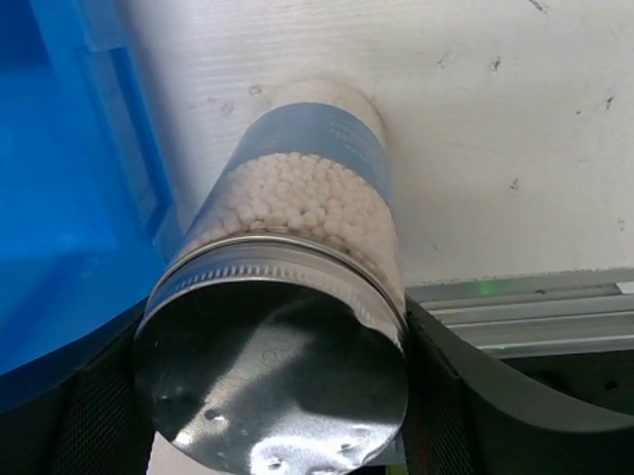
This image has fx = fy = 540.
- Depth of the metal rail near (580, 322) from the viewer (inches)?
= 11.4
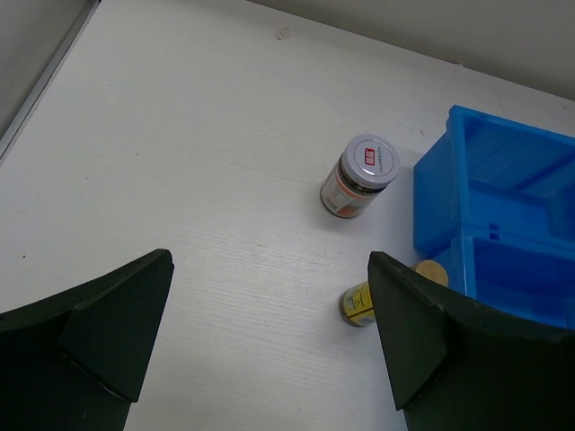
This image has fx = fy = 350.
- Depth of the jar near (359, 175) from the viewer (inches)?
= 14.2
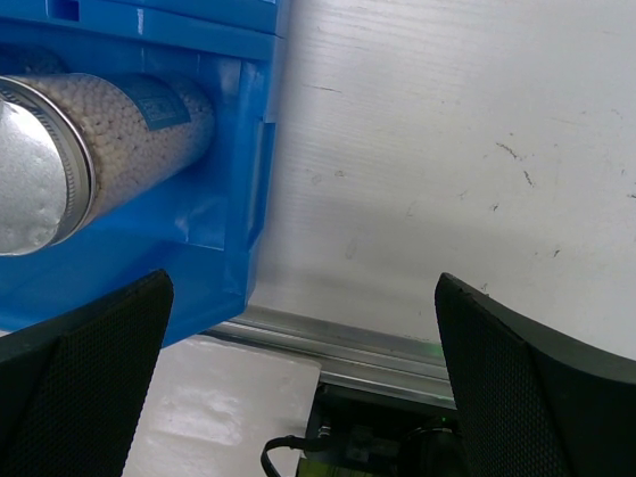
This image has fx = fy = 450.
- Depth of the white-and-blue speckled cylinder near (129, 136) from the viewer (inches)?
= 6.9
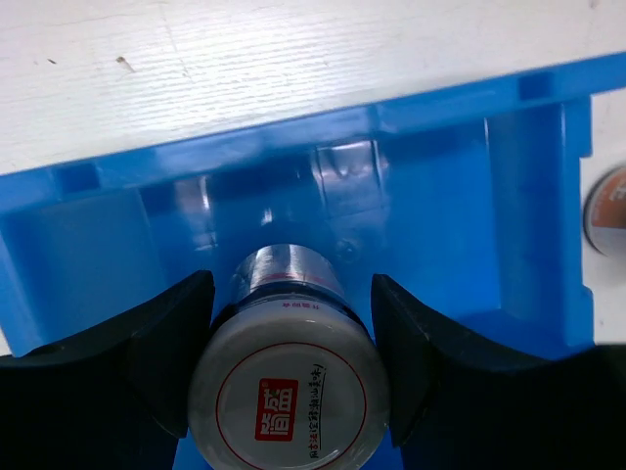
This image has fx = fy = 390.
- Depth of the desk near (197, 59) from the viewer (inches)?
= 8.0
